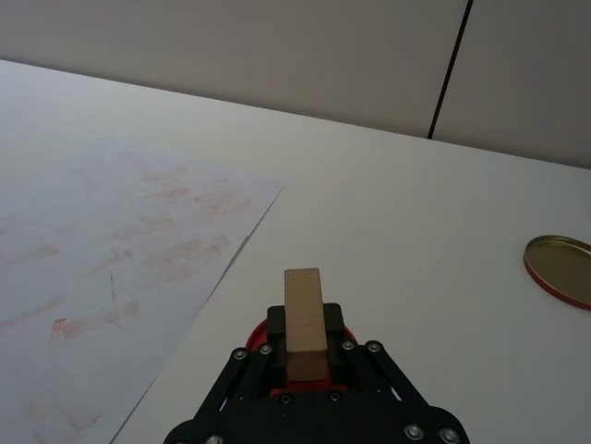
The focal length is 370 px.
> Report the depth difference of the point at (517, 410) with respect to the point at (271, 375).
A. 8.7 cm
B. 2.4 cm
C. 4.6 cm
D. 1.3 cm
C.
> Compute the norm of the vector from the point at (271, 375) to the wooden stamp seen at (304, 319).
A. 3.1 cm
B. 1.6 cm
A.
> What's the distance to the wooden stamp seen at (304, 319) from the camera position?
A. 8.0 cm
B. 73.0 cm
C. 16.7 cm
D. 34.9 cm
C.
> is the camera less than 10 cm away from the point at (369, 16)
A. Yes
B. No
B.
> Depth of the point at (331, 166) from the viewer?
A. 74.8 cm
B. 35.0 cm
B.
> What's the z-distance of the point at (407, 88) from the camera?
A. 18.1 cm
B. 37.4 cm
B.
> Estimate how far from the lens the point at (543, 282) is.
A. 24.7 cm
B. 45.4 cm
A.
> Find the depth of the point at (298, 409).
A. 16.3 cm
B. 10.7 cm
B.
